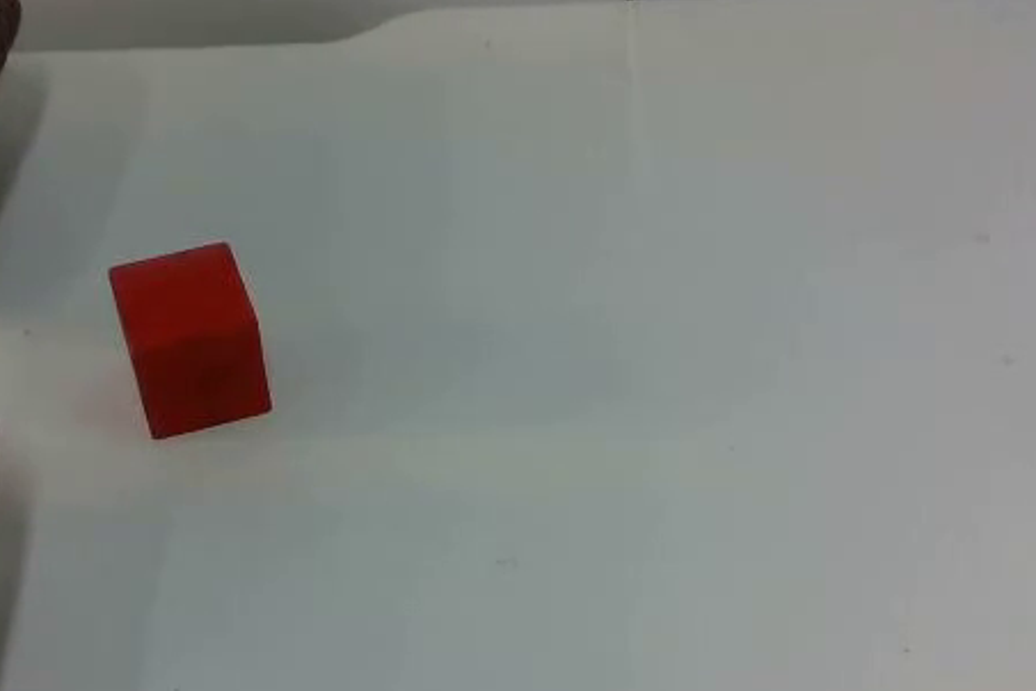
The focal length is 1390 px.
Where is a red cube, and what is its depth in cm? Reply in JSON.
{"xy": [190, 339], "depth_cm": 51.4}
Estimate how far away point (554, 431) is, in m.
0.538
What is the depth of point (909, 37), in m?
0.696
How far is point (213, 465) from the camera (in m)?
0.536
